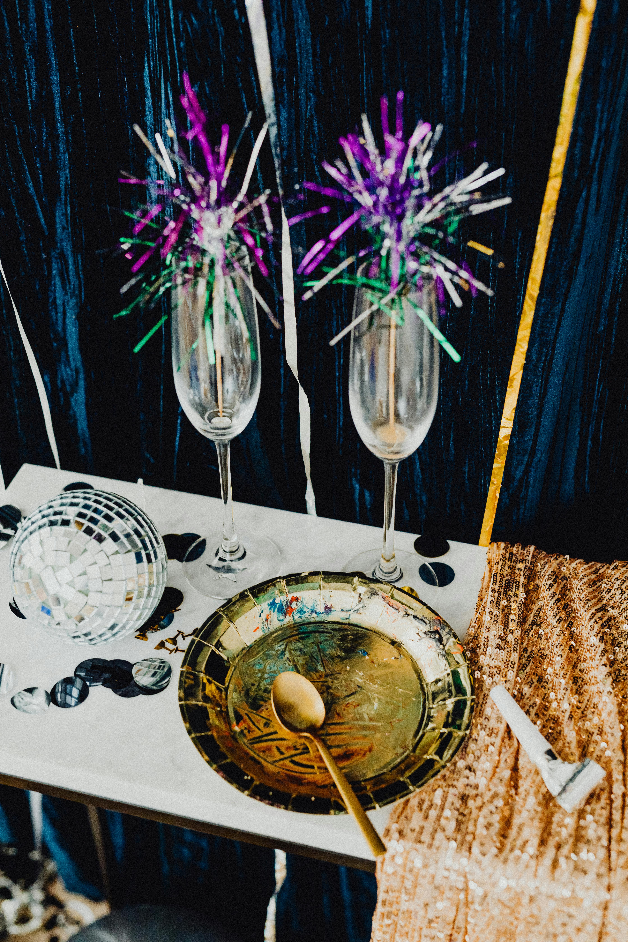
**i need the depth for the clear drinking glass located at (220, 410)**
It's about 732mm away.

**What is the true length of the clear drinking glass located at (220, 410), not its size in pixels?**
Around 215mm, longest side.

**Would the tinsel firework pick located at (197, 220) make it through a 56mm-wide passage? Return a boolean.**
False

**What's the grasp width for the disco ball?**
Best guess: 97mm.

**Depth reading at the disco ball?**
Depth: 704mm.

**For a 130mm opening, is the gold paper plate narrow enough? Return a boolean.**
False

